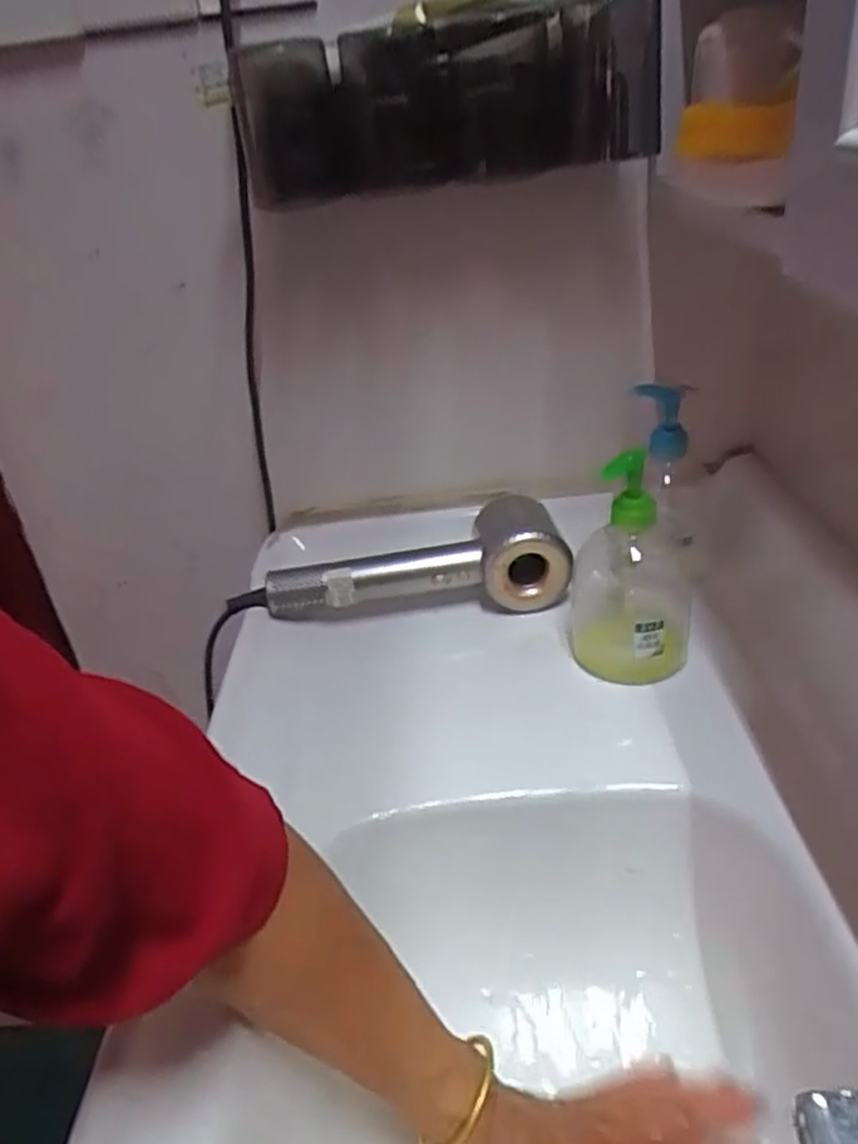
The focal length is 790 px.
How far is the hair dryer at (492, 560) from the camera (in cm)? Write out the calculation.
Opposite edges: (267, 574), (572, 566)
Physical size ≈ 26.5 cm
Size in the image = √((572 − 267)² + (574 − 566)²) = 305 px
Distance from the camera = focal length × physical size ÷ size in the image = 790 × 26.5 ÷ 305 = 68.6 cm
